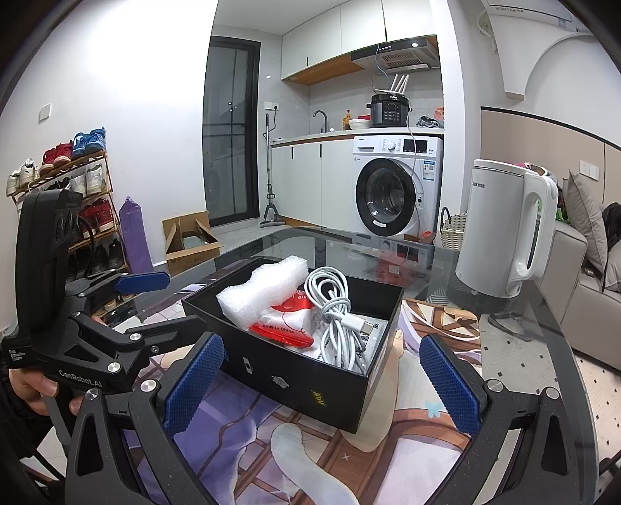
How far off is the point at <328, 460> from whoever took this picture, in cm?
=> 13.2 centimetres
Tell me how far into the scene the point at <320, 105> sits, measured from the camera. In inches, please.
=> 87.6 inches
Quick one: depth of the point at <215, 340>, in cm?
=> 10.2 centimetres
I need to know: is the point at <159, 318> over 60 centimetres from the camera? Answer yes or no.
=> no
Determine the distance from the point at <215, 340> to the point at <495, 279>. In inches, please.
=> 16.3 inches
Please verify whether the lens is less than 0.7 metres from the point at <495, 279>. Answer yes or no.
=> yes
